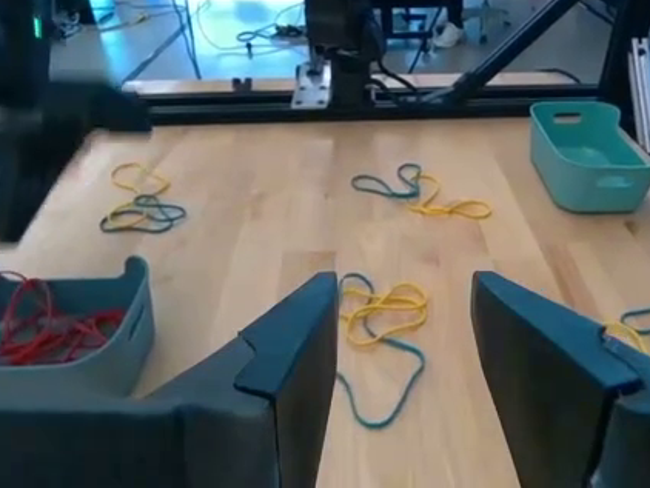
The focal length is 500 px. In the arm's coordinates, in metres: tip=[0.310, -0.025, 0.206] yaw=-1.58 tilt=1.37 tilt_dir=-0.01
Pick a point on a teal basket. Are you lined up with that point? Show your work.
Teal basket: at (596, 174)
Going straight down, the gripper lands: below the picture
Offset right in the picture ≈ 0.209 m
Offset up in the picture ≈ 0.336 m
Picture right, in the arm's axes = (cos(yaw), sin(yaw)) = (cos(-1.58), sin(-1.58)) = (-0.009, -1.000)
Picture up, in the arm's axes = (-sin(yaw), cos(yaw)) = (1.000, -0.009)
Move = offset right · picture right + offset up · picture up = 0.209 · (-0.009, -1.000) + 0.336 · (1.000, -0.009) = (0.334, -0.212) m
Goal = tip + move = (0.310, -0.025) + (0.334, -0.212) = (0.644, -0.237) m
Length of the move = √(0.334² + (-0.212)²) = 0.396 m
Lined up (within 0.02 m)? 0.396 ≥ 0.02, so no
